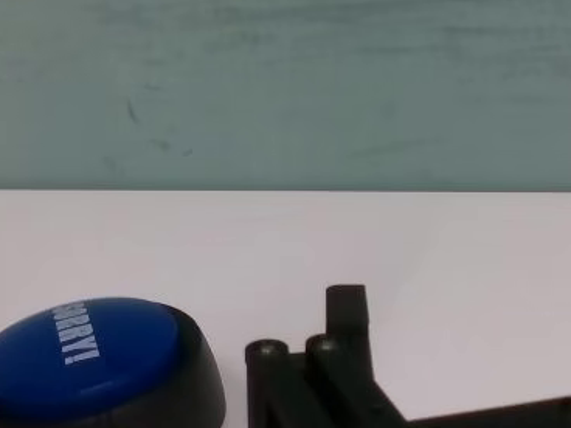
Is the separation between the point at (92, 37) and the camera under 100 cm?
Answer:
Yes
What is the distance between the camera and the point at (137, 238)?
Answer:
About 48 cm
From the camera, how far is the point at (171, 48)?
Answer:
About 52 cm
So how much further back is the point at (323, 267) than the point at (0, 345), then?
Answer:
About 12 cm
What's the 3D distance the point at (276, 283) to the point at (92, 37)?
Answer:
About 20 cm
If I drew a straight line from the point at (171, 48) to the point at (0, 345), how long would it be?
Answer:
About 25 cm
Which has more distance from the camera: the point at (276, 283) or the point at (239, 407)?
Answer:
The point at (276, 283)
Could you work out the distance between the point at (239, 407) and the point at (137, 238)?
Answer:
About 17 cm
